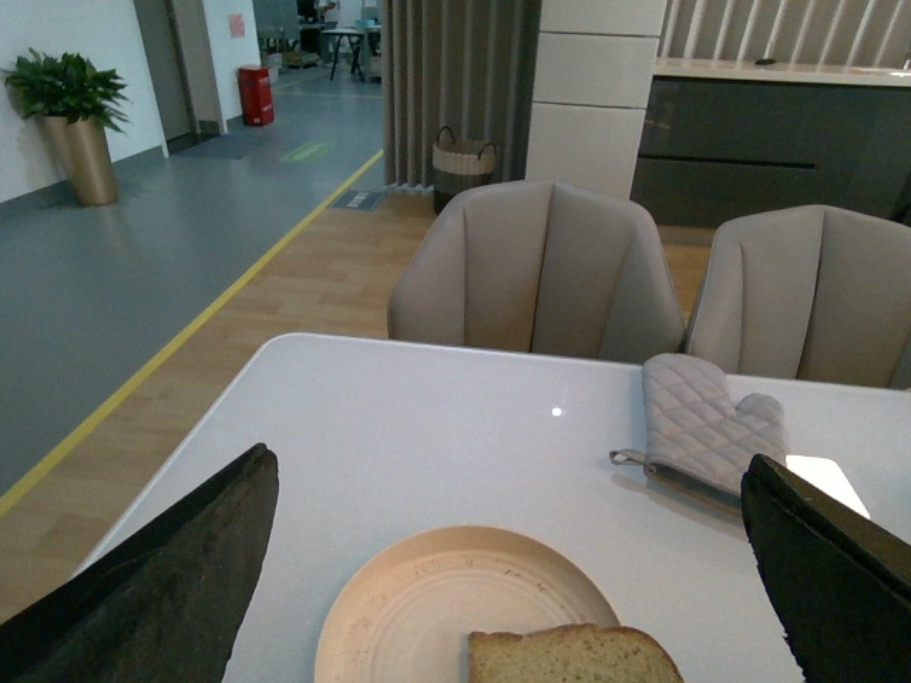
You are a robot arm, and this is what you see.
Forward distance along the approach axis, fingertips to the bread at pixel (584, 653) (millimeters)?
Answer:
147
In the direction the gripper is pointing, how far off is the plate at pixel (450, 582) (millimeters)?
Answer:
230
From the wrist cam's point of view, where is the bread at pixel (584, 653) relative to the gripper's aim, horizontally and vertically (millimeters)?
Answer:
right: 78, down: 295
Find how much the plate at pixel (450, 582) is above or below the end effector axis, per the wrist camera. Answer in millimeters.
Answer:
down: 330
How far to the left or right of where the gripper is pointing is the plate at pixel (450, 582) (millimeters)?
Answer:
left: 12
